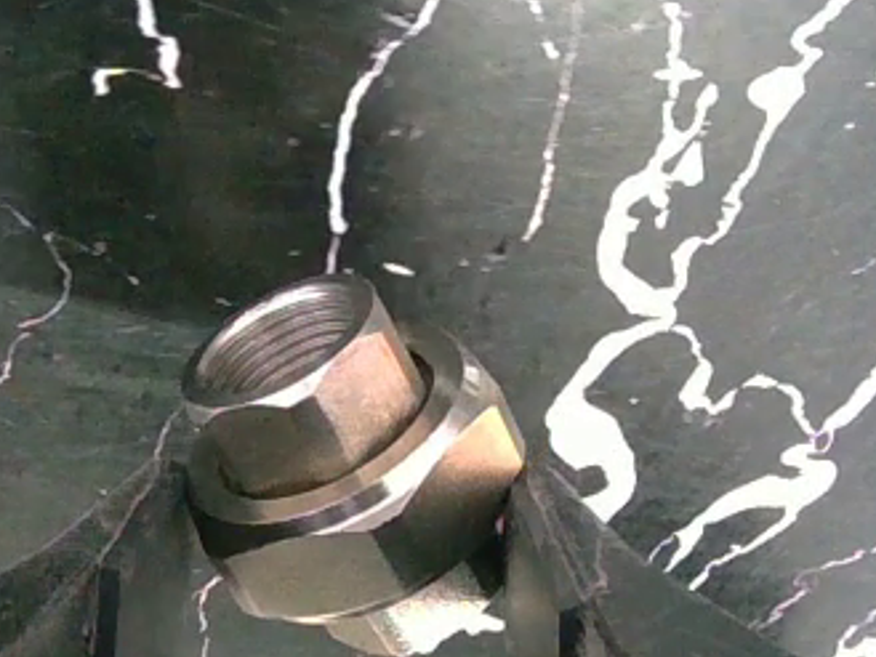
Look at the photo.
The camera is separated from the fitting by 5.0 inches.
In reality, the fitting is 1.4 inches wide.
